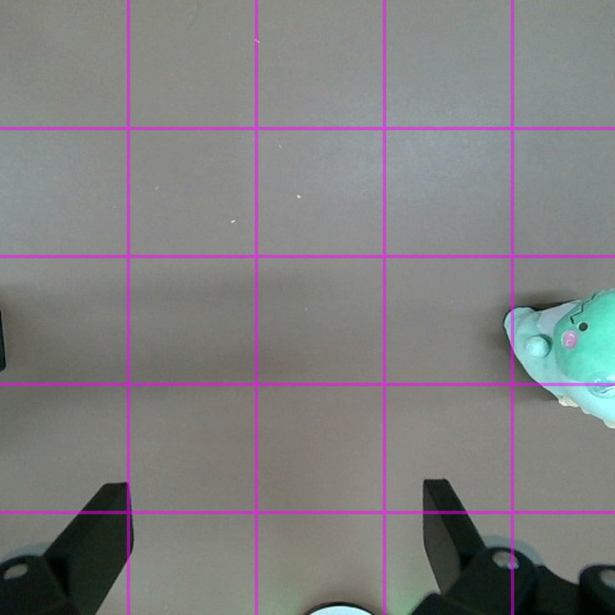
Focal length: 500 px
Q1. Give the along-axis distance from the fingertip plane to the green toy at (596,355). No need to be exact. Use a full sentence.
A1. The approach-axis offset between the TCP and the green toy at (596,355) is 11 inches.

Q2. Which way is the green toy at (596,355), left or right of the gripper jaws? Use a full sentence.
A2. From the hand's current position, the green toy at (596,355) is to the right.

